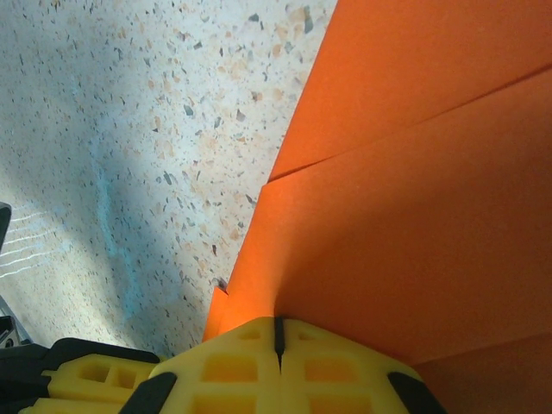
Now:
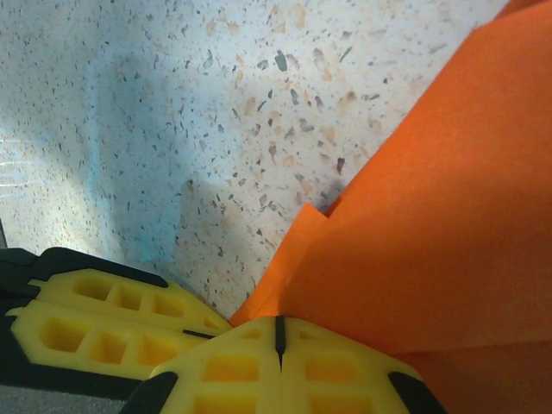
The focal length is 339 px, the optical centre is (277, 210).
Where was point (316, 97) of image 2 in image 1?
[192, 202]
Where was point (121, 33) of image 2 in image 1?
[76, 152]
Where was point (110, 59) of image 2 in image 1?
[73, 170]
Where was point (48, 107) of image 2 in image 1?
[42, 203]
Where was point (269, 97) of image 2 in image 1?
[167, 201]
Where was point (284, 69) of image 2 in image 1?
[171, 183]
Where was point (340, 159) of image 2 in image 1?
[214, 245]
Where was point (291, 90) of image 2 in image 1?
[178, 197]
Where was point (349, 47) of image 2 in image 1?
[200, 170]
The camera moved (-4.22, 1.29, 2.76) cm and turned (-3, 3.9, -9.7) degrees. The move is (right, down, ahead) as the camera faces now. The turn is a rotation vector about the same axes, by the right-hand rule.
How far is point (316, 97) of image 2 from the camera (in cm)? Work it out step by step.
Match in image 1: (192, 202)
Lens distortion: small
Without the rotation = (192, 202) rotated by (3, -3.9, 9.7) degrees = (171, 167)
Disparity in x = 171 - 316 = -145 px
Pixels from centre = 171 - 277 = -106 px
Depth = (focal length × move right - pixels from centre × move ahead) / disparity = (339 × (-4.22) - (-106) × 2.76) / (-145) = (-1430.58 - (-292.56)) / (-145) = -1138.02 / (-145) = 7.8 cm
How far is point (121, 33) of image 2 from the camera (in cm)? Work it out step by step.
Match in image 1: (76, 152)
Lens distortion: small
Without the rotation = (76, 152) rotated by (3, -3.9, 9.7) degrees = (56, 94)
Disparity in x = 56 - 121 = -65 px
Pixels from centre = 56 - 277 = -221 px
Depth = (focal length × move right - pixels from centre × move ahead) / disparity = (339 × (-4.22) - (-221) × 2.76) / (-65) = (-1430.58 - (-609.96)) / (-65) = -820.62 / (-65) = 12.6 cm
